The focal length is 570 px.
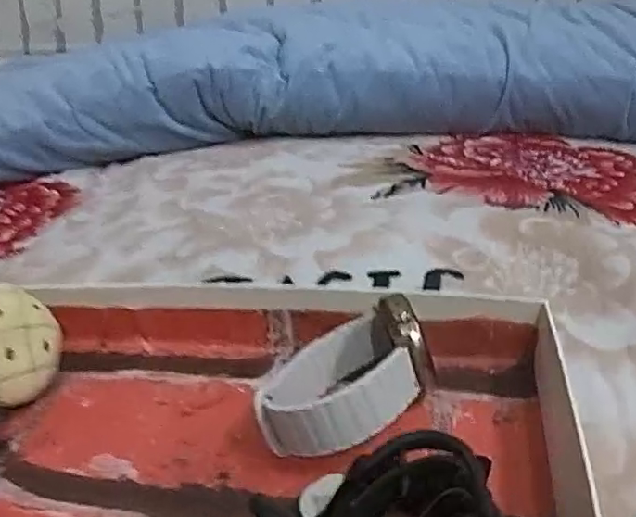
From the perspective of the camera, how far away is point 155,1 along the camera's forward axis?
96.0 cm

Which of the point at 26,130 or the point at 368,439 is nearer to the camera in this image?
the point at 368,439

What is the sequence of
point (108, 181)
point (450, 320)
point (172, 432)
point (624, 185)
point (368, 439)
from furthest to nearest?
point (108, 181), point (624, 185), point (450, 320), point (172, 432), point (368, 439)

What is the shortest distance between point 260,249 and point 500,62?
38.3 cm

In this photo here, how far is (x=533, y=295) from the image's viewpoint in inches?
11.59

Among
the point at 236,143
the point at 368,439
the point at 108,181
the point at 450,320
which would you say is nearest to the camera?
the point at 368,439

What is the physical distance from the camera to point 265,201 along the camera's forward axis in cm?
45.5

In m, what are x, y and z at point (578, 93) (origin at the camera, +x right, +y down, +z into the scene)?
(0.275, -0.196, 0.570)

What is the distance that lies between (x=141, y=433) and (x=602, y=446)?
0.613ft

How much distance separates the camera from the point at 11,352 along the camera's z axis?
235mm

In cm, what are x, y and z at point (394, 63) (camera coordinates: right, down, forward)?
(7.6, -21.5, 59.6)

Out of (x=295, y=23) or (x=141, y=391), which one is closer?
(x=141, y=391)

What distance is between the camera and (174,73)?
607 millimetres

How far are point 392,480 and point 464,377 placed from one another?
4.94 inches

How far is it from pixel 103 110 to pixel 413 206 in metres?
0.40

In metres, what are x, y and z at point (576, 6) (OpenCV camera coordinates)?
(0.329, -0.365, 0.674)

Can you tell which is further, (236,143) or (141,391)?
(236,143)

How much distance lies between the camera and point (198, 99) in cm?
61.2

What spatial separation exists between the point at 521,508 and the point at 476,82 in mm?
506

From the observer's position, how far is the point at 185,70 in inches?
23.87

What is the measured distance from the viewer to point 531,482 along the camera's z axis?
0.18 m

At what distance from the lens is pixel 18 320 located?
24.2 centimetres

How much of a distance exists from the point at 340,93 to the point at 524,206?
27.4cm
